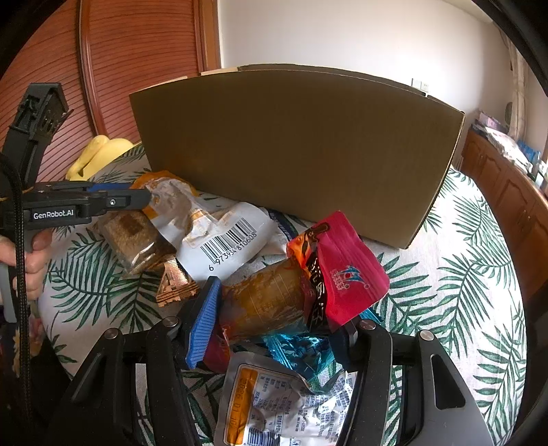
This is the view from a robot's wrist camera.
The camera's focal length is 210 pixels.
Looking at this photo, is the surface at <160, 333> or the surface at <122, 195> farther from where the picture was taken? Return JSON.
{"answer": "surface at <122, 195>"}
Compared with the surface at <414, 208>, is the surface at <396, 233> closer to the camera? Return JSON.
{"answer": false}
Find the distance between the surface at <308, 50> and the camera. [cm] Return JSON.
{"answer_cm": 135.7}
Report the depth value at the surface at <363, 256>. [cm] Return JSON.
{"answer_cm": 9.1}
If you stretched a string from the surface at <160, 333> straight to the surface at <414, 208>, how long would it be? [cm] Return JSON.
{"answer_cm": 16.5}
